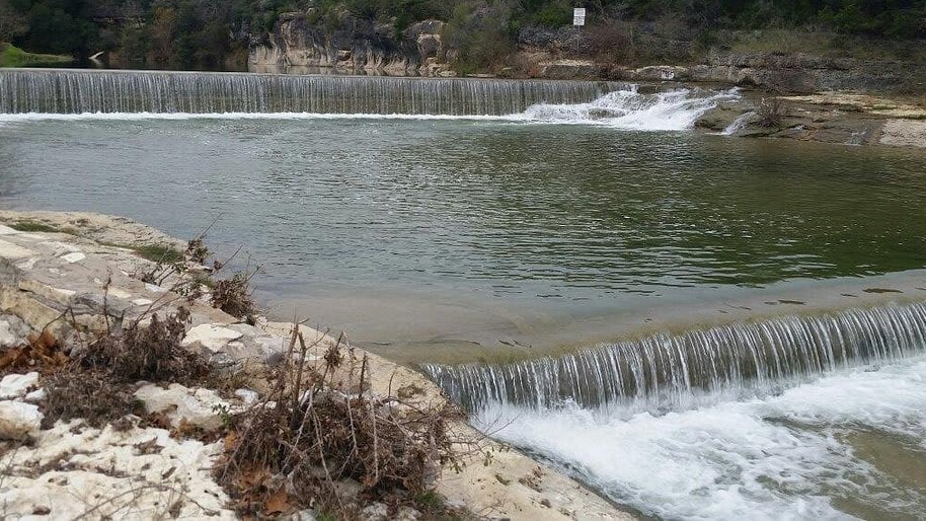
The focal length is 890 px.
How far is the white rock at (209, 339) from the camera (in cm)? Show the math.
Edges: (188, 329), (236, 342)
Physical size: about 23.1 cm
Size in the image = sqrt((236 - 188)^2 + (342 - 329)^2) = 50 px
Depth = focal length * physical size / size in the image = 890 * 23.1 / 50 = 411.2 cm
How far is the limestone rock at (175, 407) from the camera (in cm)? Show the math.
Edges: (133, 394), (227, 414)
Physical size: about 38.7 cm
Size in the image = sqrt((227 - 133)^2 + (414 - 394)^2) = 96 px
Depth = focal length * physical size / size in the image = 890 * 38.7 / 96 = 358.8 cm
